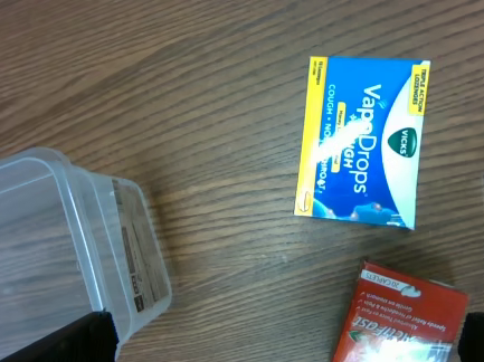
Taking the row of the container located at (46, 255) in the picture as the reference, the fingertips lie below it.
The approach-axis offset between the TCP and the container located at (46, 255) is 189 mm.
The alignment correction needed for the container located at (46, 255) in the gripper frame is 205 mm to the left and 101 mm down.
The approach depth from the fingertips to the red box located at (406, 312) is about 112 mm.
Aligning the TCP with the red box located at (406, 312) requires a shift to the right.
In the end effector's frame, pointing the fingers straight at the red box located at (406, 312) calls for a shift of 79 mm to the right and 92 mm down.
